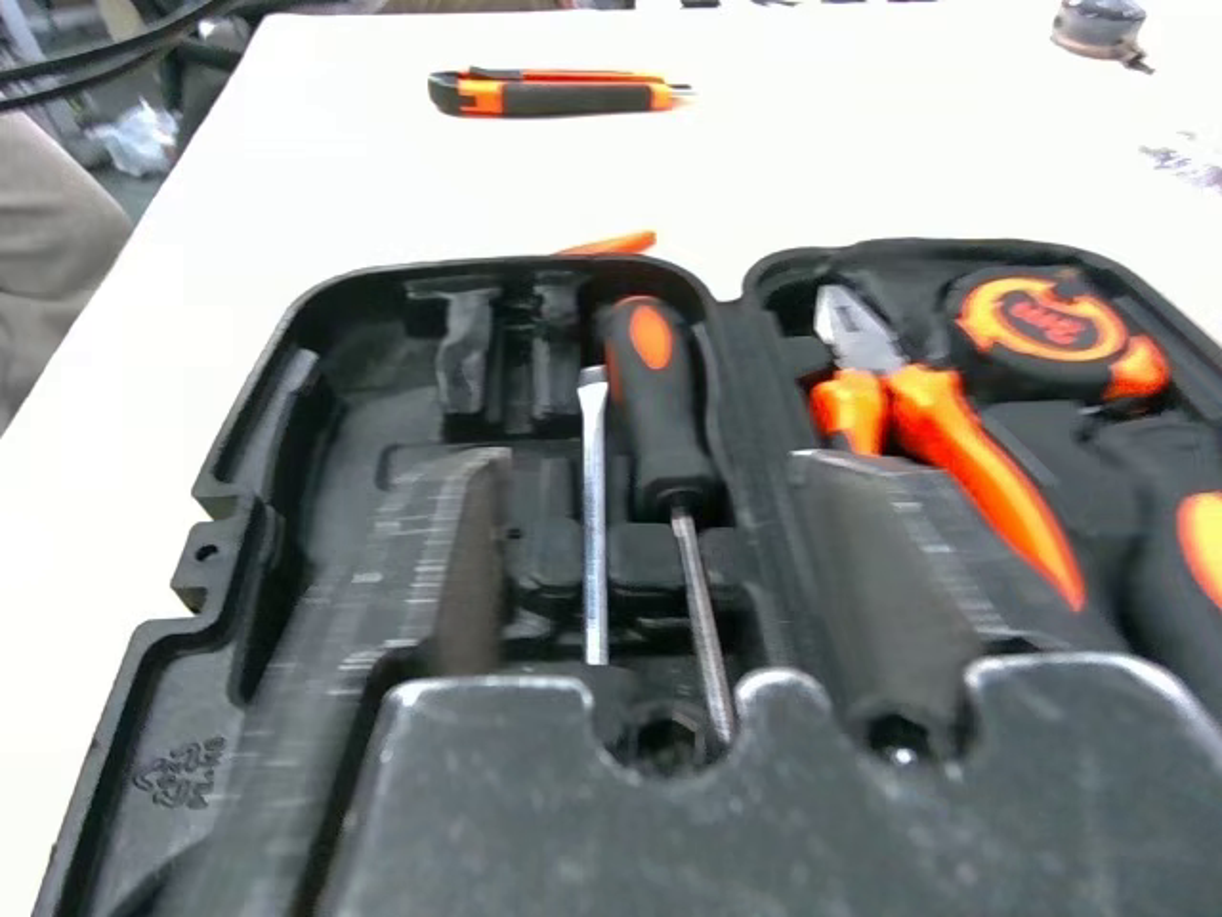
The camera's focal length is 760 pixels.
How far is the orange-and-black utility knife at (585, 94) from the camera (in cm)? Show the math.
Physical size ≈ 14.2 cm
Endpoints: (430, 91), (680, 97)
Size in the image = √((680 − 430)² + (97 − 91)²) = 250 px
Distance = focal length × physical size ÷ size in the image = 760 × 14.2 ÷ 250 = 43.2 cm
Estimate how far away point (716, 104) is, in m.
0.436
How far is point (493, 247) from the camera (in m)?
0.318
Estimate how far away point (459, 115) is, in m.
0.420
